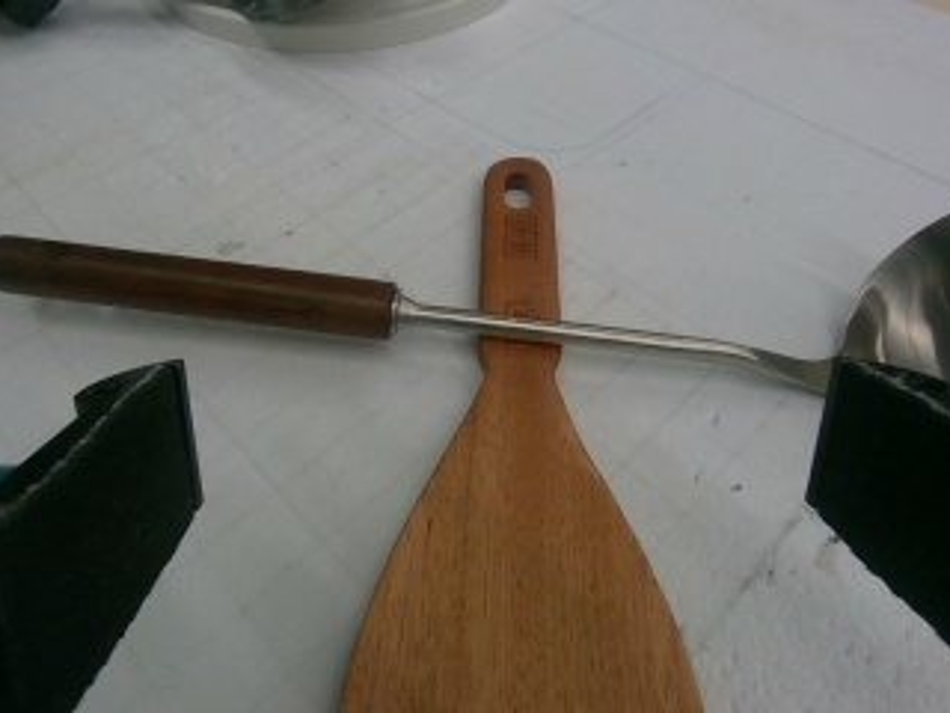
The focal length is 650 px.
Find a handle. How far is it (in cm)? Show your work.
Pixel: (43, 268)
Endpoints: (184, 314), (191, 258)
Size in the image = √((191 - 184)² + (314 - 258)²) = 56 px
Actual size ≈ 1.6 cm
Depth = focal length · actual size / size in the image = 650 · 1.6 / 56 = 18.6 cm
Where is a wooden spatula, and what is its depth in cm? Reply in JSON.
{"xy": [518, 622], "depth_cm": 14.2}
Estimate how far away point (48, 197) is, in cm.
24.2
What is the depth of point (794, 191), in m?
0.236
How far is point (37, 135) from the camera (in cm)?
26.7
